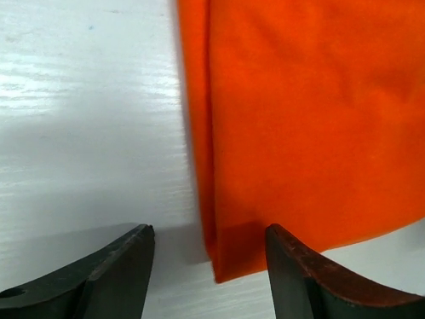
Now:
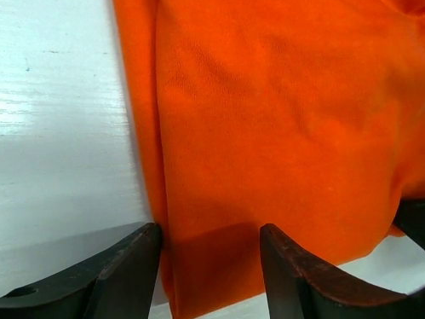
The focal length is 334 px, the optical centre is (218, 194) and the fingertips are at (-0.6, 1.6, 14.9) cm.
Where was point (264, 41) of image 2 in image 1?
[316, 5]
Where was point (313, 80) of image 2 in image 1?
[362, 47]
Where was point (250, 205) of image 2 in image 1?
[295, 172]
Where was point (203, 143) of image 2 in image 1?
[253, 109]
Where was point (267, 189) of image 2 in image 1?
[312, 157]
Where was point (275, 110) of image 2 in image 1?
[322, 76]
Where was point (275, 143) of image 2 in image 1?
[320, 110]
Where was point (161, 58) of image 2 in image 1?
[215, 19]
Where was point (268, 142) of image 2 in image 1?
[313, 108]
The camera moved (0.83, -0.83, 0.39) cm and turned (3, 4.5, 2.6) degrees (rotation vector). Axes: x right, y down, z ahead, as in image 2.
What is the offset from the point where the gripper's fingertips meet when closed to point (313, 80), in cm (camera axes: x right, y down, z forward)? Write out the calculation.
Same point in image 1: (362, 47)
Lens distortion: small
Corrected for the turn = (362, 47) rotated by (-3, -4.5, -2.6) degrees = (323, 66)
Disparity in y = 66 - 80 = -14 px
Pixels from centre = 66 - 194 = -128 px
Depth = (focal length · move down - pixels from centre · move ahead) / disparity = (334 · (-0.83) - (-128) · 0.39) / (-14) = (-277.22 - (-49.92)) / (-14) = -227.3 / (-14) = 16.2 cm
Right of the camera = (x - centre x) · depth / focal length = (313 - 218) · 16.2 / 334 = 4.6 cm
Down from the camera = (y - centre y) · depth / focal length = (80 - 194) · 16.2 / 334 = -5.5 cm
Offset = (right, down, depth) - fingertips = (4.6, -5.5, 16.2) - (-0.6, 1.6, 14.9) = (5.2, -7.1, 1.3) cm
Between the fingers? no
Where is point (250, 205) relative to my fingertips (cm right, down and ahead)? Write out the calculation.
Same point in image 1: (295, 172)
Lens distortion: small
Corrected for the turn = (295, 172) rotated by (-3, -4.5, -2.6) degrees = (267, 187)
Disparity in y = 187 - 205 = -18 px
Pixels from centre = 187 - 194 = -7 px
Depth = (focal length · move down - pixels from centre · move ahead) / disparity = (334 · (-0.83) - (-7) · 0.39) / (-18) = (-277.22 - (-2.73)) / (-18) = -274.49 / (-18) = 15.2 cm
Right of the camera = (x - centre x) · depth / focal length = (250 - 218) · 15.2 / 334 = 1.5 cm
Down from the camera = (y - centre y) · depth / focal length = (205 - 194) · 15.2 / 334 = 0.5 cm
Offset = (right, down, depth) - fingertips = (1.5, 0.5, 15.2) - (-0.6, 1.6, 14.9) = (2.1, -1.1, 0.3) cm
Between the fingers? maybe
